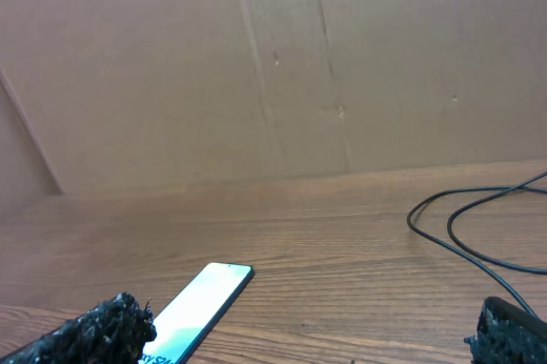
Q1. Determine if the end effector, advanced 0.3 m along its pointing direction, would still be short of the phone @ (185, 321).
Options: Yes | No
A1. No

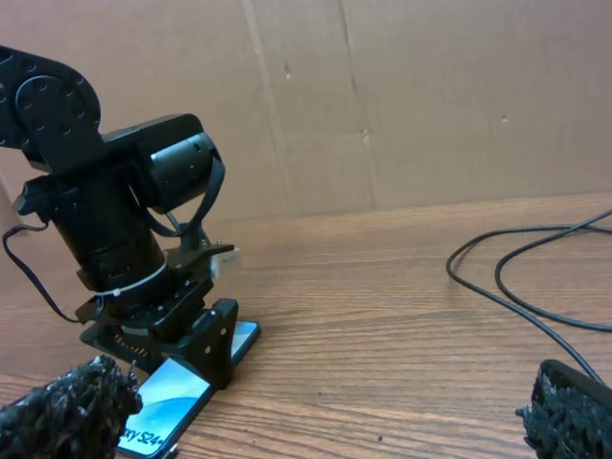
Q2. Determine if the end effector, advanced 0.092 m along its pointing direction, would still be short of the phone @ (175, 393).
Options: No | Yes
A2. Yes

